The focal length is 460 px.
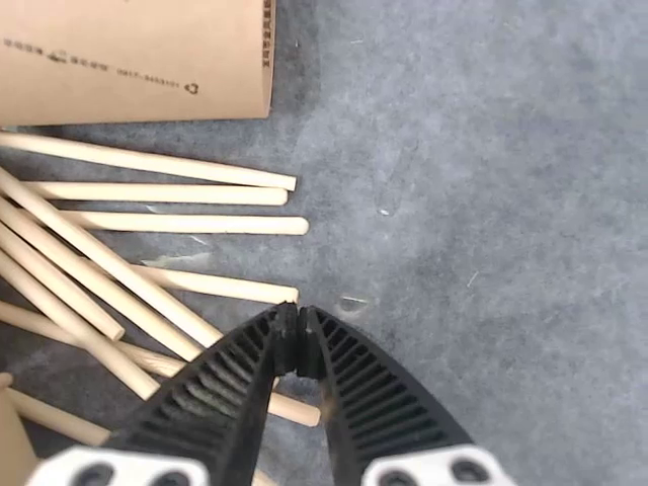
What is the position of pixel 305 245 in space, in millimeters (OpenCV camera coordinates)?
(-4, 3, 146)

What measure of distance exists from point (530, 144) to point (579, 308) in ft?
0.171

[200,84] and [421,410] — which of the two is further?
[200,84]

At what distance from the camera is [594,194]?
14.2 cm

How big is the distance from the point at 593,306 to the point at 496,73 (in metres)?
0.079

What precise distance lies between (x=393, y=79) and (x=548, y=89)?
4.9 centimetres

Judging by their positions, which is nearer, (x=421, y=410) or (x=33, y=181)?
(x=421, y=410)

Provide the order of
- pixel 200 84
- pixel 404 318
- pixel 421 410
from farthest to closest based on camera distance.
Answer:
pixel 404 318, pixel 200 84, pixel 421 410

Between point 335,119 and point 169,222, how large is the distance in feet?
0.209

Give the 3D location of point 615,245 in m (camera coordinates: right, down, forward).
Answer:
(0.089, 0.002, 0.139)

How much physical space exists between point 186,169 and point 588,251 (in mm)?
128

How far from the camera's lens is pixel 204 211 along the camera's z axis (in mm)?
150

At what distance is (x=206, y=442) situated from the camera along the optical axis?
83 mm

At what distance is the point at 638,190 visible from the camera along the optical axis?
5.55 inches

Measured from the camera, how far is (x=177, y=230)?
14.9 centimetres

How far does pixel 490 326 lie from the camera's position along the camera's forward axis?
0.450ft

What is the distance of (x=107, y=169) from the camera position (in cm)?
15.5

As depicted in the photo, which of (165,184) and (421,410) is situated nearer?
(421,410)

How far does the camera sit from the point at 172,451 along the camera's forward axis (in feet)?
0.263

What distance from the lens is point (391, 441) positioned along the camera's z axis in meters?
0.084

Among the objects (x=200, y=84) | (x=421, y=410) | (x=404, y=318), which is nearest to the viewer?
(x=421, y=410)

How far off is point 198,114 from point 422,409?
9.7 centimetres

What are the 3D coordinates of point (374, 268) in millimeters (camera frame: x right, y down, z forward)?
(17, 10, 143)
